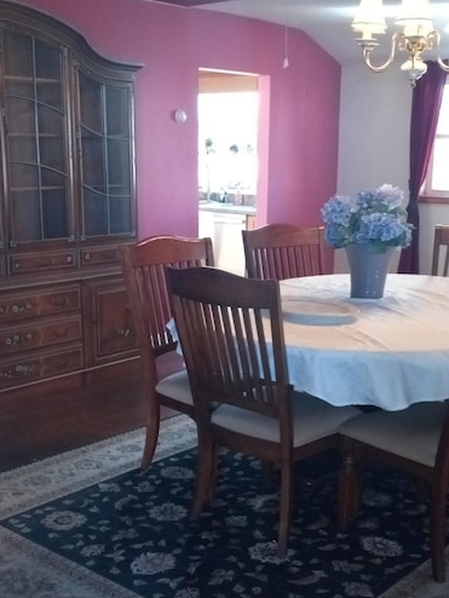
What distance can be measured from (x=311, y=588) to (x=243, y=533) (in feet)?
1.43

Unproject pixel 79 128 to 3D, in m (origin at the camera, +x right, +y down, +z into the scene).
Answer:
(-0.82, -0.95, 4.66)

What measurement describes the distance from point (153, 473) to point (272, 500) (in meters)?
0.58

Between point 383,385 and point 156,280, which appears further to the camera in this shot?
point 156,280

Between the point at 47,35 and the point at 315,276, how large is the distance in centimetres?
192

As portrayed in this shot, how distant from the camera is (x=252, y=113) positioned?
8484mm

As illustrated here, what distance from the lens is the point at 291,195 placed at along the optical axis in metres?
6.62

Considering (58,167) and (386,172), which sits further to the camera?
(386,172)

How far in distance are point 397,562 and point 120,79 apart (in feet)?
10.6

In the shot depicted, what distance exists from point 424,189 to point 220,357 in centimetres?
436

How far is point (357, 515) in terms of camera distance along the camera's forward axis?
3091 millimetres

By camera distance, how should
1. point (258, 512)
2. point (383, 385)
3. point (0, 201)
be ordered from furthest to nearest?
point (0, 201)
point (258, 512)
point (383, 385)

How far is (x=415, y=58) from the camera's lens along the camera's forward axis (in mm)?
3546

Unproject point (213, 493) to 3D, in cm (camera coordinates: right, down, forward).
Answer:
(-4, 77, 319)

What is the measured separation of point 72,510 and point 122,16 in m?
3.27

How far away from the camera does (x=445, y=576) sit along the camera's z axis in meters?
2.66

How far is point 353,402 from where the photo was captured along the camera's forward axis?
2.66 m

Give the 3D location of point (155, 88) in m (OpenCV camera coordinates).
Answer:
(-0.45, -1.37, 5.42)

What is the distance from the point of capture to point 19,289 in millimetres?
4402

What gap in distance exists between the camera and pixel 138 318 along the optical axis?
11.1 ft

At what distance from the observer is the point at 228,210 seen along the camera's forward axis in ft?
25.0

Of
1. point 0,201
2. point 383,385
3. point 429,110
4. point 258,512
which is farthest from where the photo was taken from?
point 429,110

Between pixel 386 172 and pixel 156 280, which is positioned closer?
pixel 156 280
